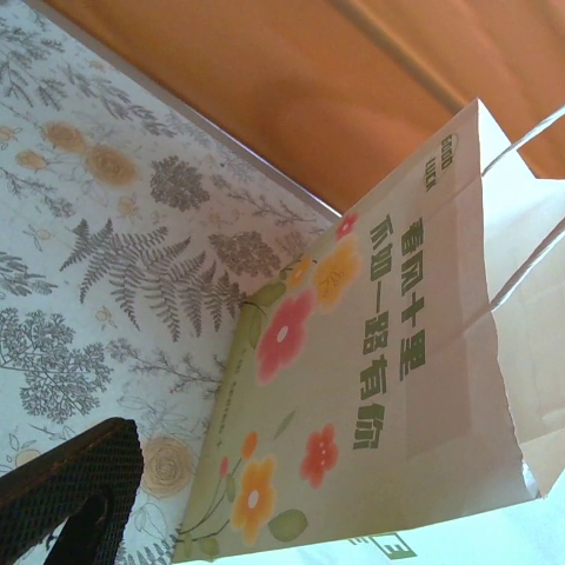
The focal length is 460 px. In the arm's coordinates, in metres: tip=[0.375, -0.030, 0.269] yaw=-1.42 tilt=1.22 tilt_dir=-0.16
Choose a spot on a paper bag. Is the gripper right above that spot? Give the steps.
Paper bag: at (385, 406)
Spot straight below the gripper: (69, 554)
Offset right in the picture: about 0.063 m
Offset up in the picture: about 0.041 m
Picture right, in the arm's axes = (cos(yaw), sin(yaw)) = (cos(-1.42), sin(-1.42)) = (0.150, -0.989)
Picture up, in the arm's axes = (-sin(yaw), cos(yaw)) = (0.989, 0.150)
Move = offset right * picture right + offset up * picture up = 0.063 * (0.150, -0.989) + 0.041 * (0.989, 0.150) = (0.050, -0.056) m
New position = tip + move = (0.375, -0.030) + (0.050, -0.056) = (0.425, -0.086) m
Length of the move = sqrt(0.050^2 + (-0.056)^2) = 0.075 m
Lined up (within 0.02 m)? 0.075 >= 0.02, so no
